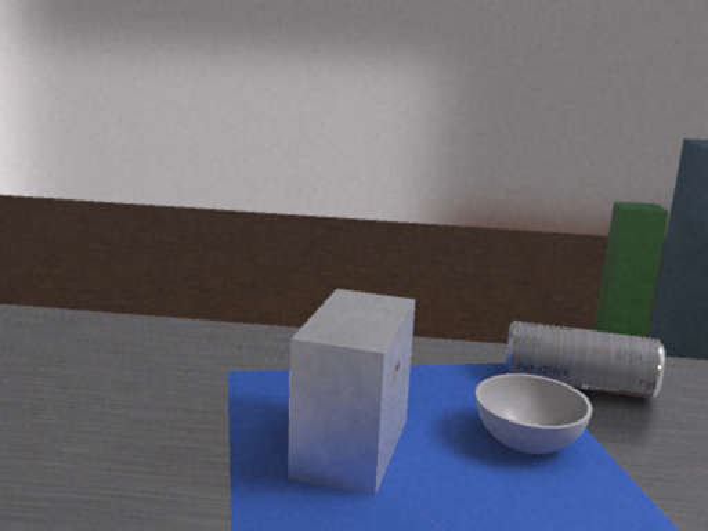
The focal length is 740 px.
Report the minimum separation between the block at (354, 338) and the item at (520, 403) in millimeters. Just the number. 53
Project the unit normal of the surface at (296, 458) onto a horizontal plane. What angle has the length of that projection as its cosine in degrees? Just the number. 0
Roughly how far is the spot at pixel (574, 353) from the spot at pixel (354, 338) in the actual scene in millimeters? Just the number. 253
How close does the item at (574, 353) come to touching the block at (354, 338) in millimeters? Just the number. 121
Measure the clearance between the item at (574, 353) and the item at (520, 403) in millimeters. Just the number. 47
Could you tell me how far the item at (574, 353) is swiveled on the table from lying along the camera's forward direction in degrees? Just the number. 77
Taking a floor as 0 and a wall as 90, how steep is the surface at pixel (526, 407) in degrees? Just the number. 51
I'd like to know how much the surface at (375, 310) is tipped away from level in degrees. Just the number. 0
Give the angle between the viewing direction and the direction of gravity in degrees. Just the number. 73
